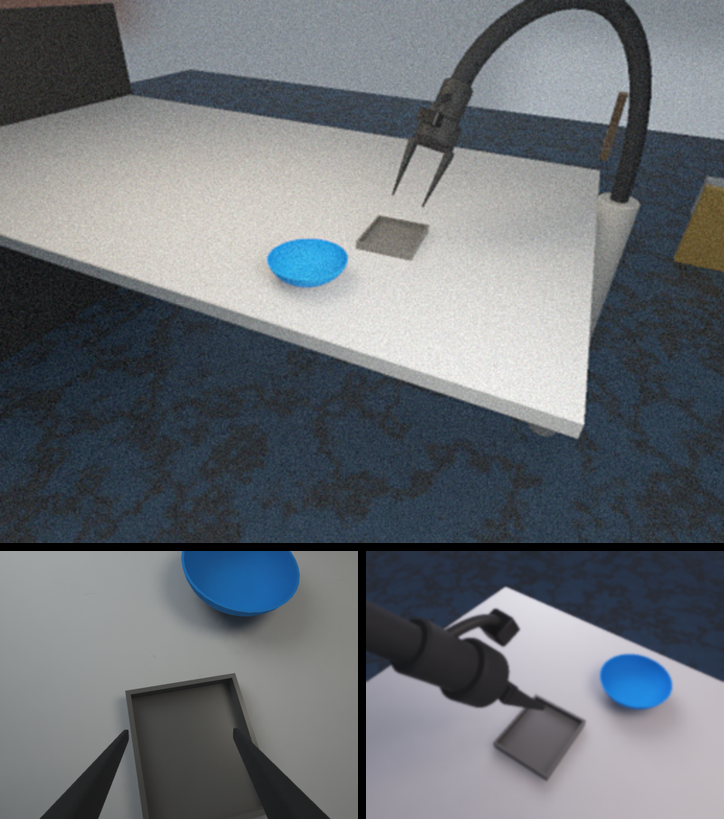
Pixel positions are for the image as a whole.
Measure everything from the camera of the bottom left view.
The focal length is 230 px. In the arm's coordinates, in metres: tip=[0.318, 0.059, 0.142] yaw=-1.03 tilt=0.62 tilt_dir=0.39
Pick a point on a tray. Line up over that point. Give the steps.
Tray: pixel (191, 750)
Going straight down, the gripper lands at: (171, 748)
Gap right in the picture ≈ 0.020 m
Gap up in the picture ≈ -0.002 m
Picture right, in the arm's axes = (cos(yaw), sin(yaw)) = (cos(-1.03), sin(-1.03)) = (0.515, -0.857)
Picture up, in the arm's axes = (-sin(yaw), cos(yaw)) = (0.857, 0.515)
Move = gap right × picture right + gap up × picture up = 0.020 × (0.515, -0.857) + (-0.002) × (0.857, 0.515) = (0.009, -0.018) m
Goal = tip + move = (0.318, 0.059) + (0.009, -0.018) = (0.327, 0.041) m
Distance to move = √(0.009² + (-0.018)²) = 0.02012 m
Lined up before moving (within 0.02 m)? 0.02012 ≥ 0.02, so no
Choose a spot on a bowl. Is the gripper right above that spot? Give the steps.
Bowl: pixel (242, 579)
Going straight down, the gripper lands at: (171, 748)
Gap right in the picture ≈ 0.093 m
Gap up in the picture ≈ 0.215 m
Picture right, in the arm's axes = (cos(yaw), sin(yaw)) = (cos(-1.03), sin(-1.03)) = (0.515, -0.857)
Picture up, in the arm's axes = (-sin(yaw), cos(yaw)) = (0.857, 0.515)
Move = gap right × picture right + gap up × picture up = 0.093 × (0.515, -0.857) + 0.215 × (0.857, 0.515) = (0.232, 0.031) m
Goal = tip + move = (0.318, 0.059) + (0.232, 0.031) = (0.550, 0.090) m
Distance to move = √(0.232² + 0.031²) = 0.234 m
Lined up (within 0.02 m)? 0.234 ≥ 0.02, so no
